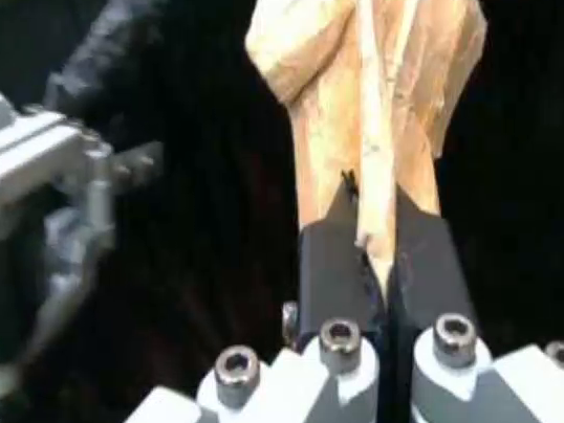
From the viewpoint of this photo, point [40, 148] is 12 centimetres away.
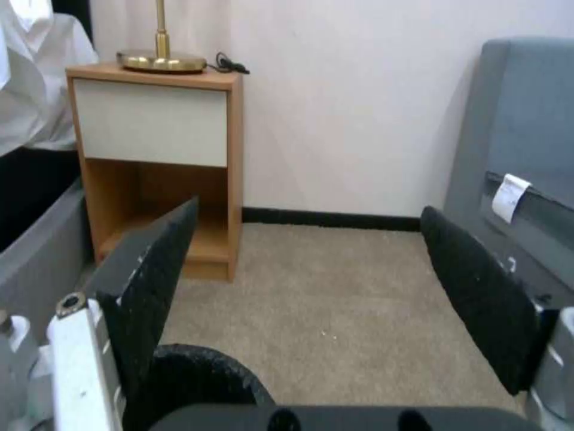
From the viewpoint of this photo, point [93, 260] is 85 centimetres away.
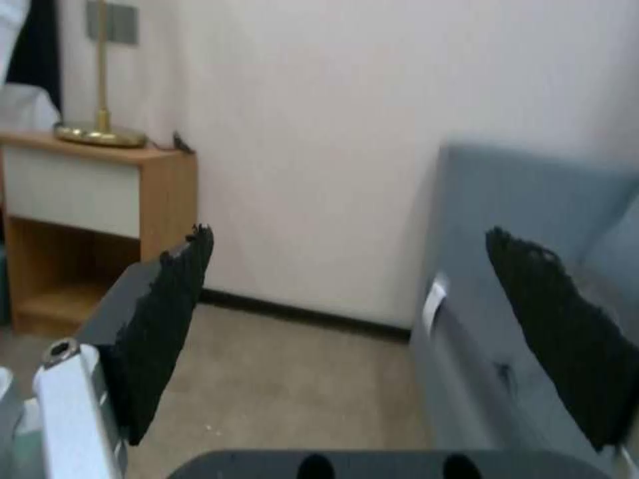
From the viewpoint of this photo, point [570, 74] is 99 centimetres away.
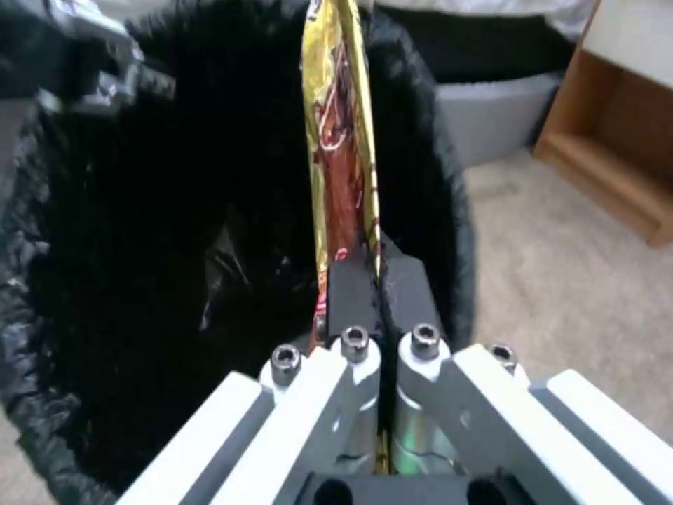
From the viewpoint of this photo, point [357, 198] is 13 centimetres away.
